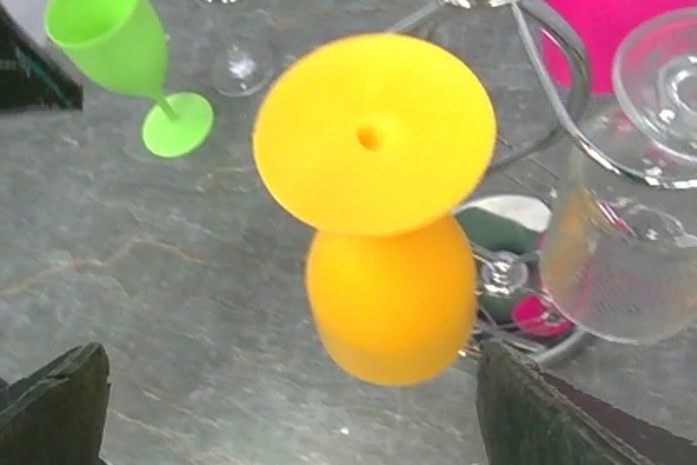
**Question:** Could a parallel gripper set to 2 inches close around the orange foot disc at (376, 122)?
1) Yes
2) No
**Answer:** 2) No

